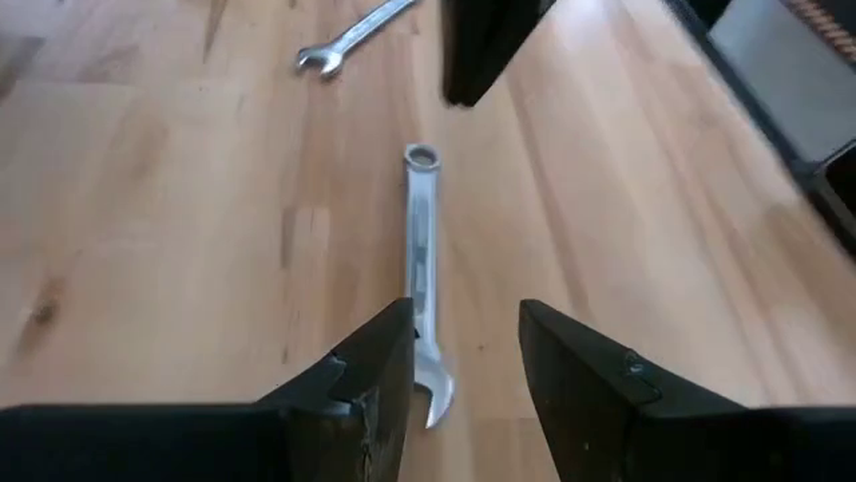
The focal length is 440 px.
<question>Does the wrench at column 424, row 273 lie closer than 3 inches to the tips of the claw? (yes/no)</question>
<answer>yes</answer>
